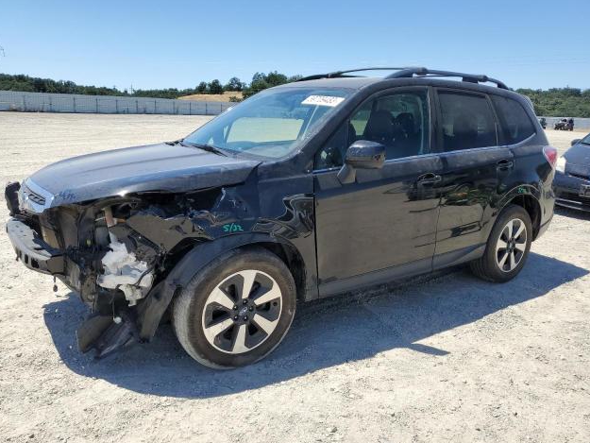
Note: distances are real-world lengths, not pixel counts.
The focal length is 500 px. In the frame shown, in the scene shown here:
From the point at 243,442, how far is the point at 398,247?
1958 millimetres

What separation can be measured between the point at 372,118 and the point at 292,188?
3.26ft

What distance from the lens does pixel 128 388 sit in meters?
3.04

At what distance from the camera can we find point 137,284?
2957mm

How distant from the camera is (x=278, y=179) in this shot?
3.27 metres

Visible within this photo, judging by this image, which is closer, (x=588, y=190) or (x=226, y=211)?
(x=226, y=211)

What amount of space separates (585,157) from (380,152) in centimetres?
692

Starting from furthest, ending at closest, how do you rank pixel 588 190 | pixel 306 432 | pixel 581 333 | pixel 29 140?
pixel 29 140
pixel 588 190
pixel 581 333
pixel 306 432

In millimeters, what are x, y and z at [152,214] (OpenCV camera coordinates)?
(-829, -38, 2889)

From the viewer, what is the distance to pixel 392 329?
3.94 metres

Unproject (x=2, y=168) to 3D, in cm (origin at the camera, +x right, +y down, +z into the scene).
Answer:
(-622, -112, 1058)

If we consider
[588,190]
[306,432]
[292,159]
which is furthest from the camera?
[588,190]

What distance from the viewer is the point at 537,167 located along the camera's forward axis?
498cm

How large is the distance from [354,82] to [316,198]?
47.1 inches

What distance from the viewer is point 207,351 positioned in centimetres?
314

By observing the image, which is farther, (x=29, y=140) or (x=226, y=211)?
(x=29, y=140)

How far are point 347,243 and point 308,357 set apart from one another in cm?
85

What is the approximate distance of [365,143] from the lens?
3352mm

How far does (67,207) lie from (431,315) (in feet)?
9.75

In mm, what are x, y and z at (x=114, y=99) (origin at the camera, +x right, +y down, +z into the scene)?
(-15845, -10703, 43701)

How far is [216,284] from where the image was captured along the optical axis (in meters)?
3.06

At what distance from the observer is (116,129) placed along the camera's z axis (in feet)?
79.0
